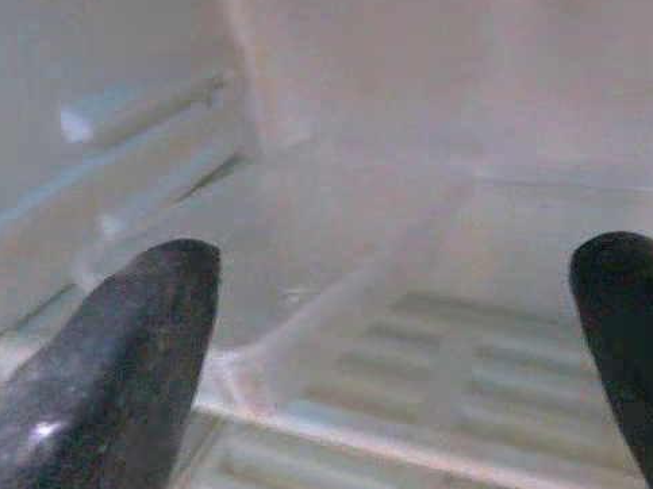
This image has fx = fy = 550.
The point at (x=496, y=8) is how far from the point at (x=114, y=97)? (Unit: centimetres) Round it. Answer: 23 centimetres.
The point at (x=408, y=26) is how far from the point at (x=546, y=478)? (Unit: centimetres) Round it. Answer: 28 centimetres.
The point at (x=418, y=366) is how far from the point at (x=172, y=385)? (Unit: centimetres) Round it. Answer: 35 centimetres.
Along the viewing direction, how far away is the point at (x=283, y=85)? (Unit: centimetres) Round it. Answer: 42 centimetres.
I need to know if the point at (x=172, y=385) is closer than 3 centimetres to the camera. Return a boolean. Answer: False
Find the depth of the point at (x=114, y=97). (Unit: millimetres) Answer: 297 millimetres.
